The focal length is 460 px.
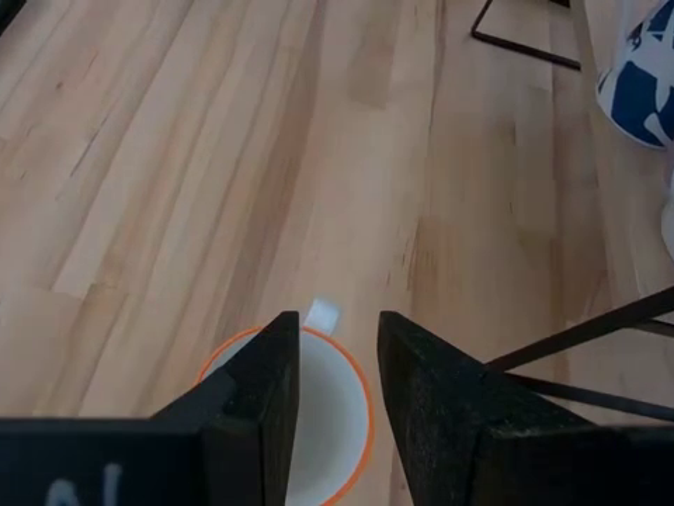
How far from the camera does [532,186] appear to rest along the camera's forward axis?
1.497ft

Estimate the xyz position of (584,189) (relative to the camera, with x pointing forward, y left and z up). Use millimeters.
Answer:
(472, -248, 64)

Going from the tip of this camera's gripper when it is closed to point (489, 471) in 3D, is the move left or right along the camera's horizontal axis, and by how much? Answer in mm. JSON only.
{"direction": "right", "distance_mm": 17}

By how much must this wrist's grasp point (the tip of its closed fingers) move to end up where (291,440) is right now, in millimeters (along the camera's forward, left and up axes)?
(-21, 11, -17)

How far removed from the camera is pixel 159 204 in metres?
0.345

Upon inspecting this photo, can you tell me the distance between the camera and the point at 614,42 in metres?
0.325

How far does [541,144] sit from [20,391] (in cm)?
50.4

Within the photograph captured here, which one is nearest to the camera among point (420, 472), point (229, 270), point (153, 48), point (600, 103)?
point (420, 472)

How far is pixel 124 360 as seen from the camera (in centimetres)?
29.2

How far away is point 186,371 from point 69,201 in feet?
0.514

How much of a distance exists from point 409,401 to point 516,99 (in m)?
0.497

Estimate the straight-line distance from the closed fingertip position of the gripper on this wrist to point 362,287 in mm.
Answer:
253

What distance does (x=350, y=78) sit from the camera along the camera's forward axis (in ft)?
1.497

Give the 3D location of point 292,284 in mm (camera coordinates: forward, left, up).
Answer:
(347, 34, -24)

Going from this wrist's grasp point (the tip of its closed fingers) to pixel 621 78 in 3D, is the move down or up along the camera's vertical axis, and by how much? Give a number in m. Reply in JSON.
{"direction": "up", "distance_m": 0.122}

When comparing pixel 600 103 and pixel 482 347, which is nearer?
pixel 600 103

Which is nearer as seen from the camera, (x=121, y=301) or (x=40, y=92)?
(x=121, y=301)

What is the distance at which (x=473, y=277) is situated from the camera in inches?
15.47

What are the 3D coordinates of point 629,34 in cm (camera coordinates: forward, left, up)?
(27.4, -16.9, 12.6)

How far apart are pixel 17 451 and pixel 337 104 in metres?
0.435

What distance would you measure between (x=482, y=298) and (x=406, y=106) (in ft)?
0.672

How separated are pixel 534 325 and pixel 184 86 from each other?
0.366 metres

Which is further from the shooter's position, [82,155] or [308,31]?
[308,31]

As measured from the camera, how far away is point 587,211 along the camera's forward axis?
0.460 m

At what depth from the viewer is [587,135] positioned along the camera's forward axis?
0.509 metres

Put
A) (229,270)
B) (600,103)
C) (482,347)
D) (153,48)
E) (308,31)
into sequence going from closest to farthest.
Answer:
(600,103)
(229,270)
(482,347)
(153,48)
(308,31)

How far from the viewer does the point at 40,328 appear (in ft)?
0.937
